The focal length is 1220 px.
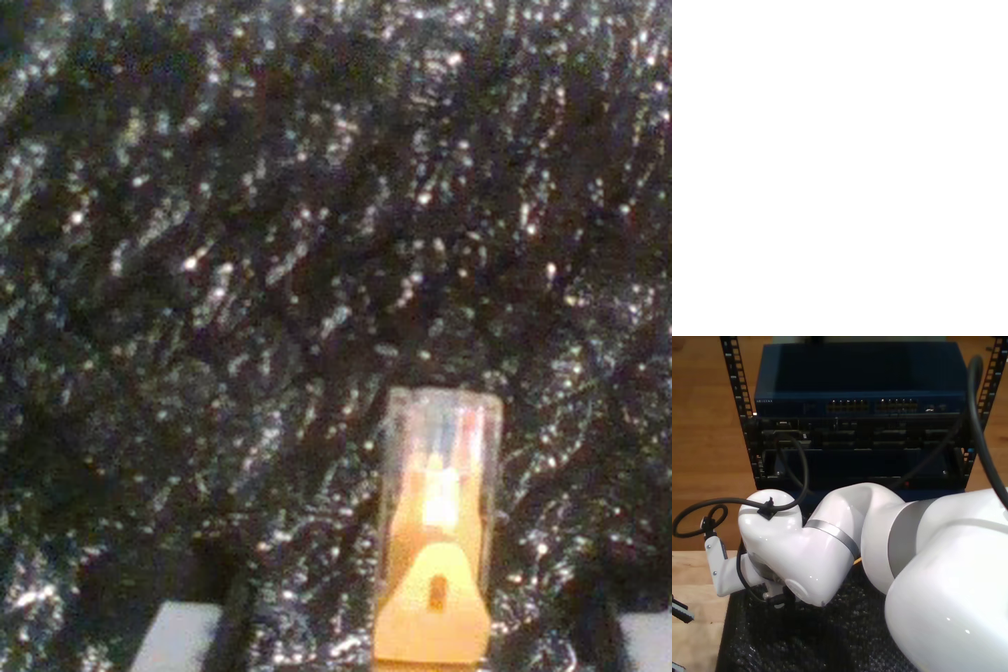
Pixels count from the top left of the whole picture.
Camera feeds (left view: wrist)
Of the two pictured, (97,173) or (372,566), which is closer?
(97,173)

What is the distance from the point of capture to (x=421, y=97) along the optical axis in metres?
0.11

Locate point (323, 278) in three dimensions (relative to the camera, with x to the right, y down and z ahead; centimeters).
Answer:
(-0.1, -0.5, 11.6)

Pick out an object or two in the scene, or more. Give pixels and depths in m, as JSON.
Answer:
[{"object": "black textured mat", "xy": [411, 154], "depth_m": 0.113}]

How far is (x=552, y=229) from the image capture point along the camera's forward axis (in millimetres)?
118

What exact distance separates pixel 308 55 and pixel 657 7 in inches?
1.28

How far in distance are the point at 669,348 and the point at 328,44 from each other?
0.154 feet

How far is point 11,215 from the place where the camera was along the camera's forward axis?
111mm

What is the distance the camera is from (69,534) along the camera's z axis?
0.12 m

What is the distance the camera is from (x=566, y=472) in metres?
0.13

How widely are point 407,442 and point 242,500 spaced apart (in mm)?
20

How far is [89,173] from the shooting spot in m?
0.11

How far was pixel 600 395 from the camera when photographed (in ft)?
0.41

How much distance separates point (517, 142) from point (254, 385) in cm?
3.5

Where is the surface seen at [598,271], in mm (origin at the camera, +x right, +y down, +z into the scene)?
(26, -7, 120)

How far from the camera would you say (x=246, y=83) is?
0.11 m
